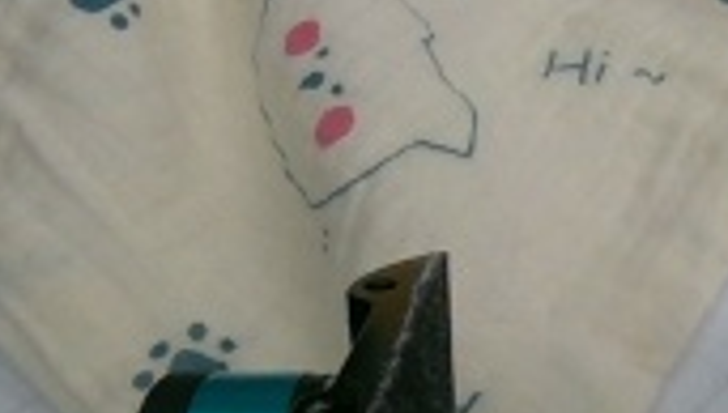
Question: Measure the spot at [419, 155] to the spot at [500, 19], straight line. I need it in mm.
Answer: 46

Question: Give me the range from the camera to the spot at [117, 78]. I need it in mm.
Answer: 196

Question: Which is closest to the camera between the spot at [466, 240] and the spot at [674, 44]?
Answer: spot at [466, 240]

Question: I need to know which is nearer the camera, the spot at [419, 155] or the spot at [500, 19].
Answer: spot at [419, 155]

